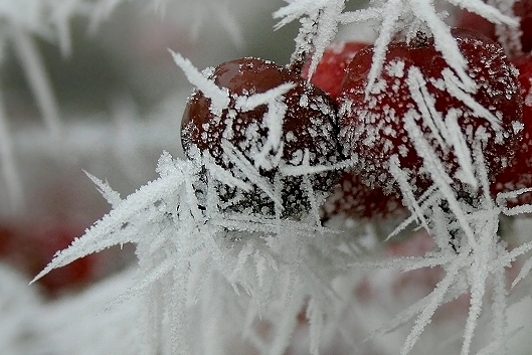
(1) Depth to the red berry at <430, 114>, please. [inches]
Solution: Approximately 2.9 in.
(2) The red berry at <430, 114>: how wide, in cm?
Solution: It's about 1.0 cm across.
